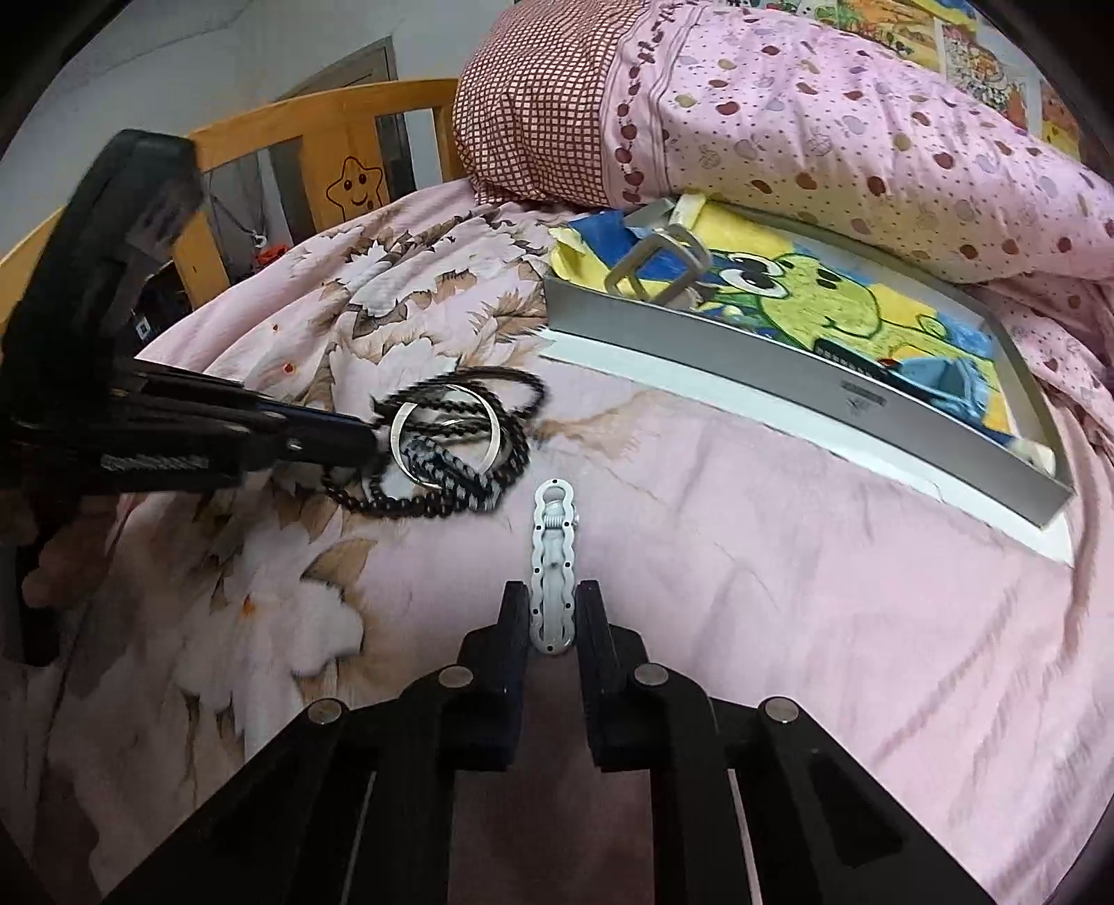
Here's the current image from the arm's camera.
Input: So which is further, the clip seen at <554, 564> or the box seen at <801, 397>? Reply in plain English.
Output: Looks like the box.
